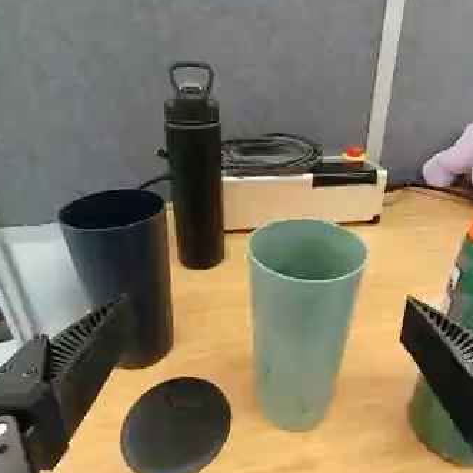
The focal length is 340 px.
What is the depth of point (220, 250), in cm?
52.0
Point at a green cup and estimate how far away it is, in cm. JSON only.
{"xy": [305, 262], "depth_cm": 29.9}
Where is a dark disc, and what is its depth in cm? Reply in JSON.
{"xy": [177, 426], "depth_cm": 29.5}
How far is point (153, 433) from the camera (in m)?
0.289
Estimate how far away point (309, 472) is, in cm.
26.7
